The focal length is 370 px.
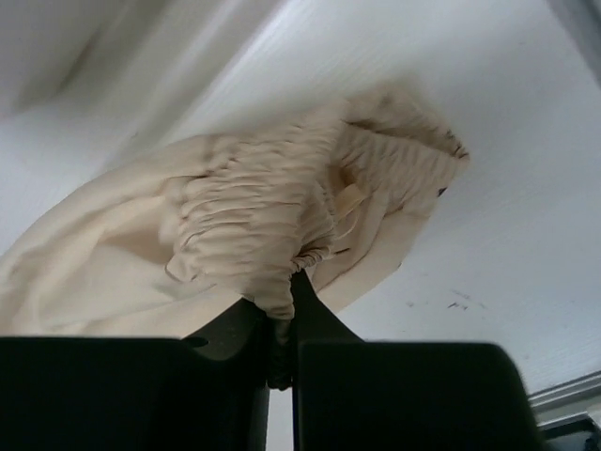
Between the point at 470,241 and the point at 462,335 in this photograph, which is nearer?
the point at 470,241

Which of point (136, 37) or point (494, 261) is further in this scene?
point (494, 261)

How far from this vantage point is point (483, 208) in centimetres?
24.0

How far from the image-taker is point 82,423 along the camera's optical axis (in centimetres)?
2.9

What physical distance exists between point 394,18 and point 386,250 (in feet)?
0.455

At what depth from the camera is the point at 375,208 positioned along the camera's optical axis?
0.225 meters

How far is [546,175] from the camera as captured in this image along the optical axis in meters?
0.222

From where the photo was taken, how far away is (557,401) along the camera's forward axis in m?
0.327

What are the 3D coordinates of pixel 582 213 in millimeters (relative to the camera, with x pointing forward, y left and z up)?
(231, -180, 11)

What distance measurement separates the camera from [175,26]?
210 millimetres

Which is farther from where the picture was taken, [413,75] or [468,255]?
[468,255]

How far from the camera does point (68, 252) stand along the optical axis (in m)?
0.221

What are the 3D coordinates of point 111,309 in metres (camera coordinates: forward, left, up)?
(0.225, 0.117, -0.048)

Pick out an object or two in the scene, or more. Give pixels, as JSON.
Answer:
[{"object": "gathered elastic waistband", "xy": [273, 226]}]

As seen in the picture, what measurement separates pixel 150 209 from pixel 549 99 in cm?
23.1

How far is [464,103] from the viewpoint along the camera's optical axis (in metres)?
0.208

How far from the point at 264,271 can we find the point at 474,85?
166 millimetres

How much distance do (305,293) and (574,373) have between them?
314mm
